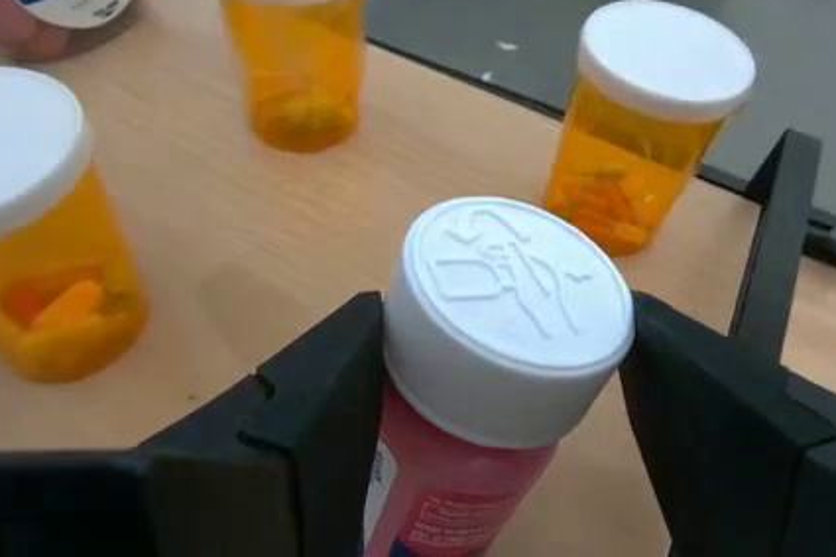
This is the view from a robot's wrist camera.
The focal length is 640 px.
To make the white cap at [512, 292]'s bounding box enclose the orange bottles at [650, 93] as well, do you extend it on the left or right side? right
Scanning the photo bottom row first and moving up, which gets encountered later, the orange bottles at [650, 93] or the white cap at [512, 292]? the orange bottles
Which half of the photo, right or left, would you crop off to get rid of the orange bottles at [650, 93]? right
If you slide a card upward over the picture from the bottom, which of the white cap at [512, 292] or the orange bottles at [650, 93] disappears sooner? the white cap
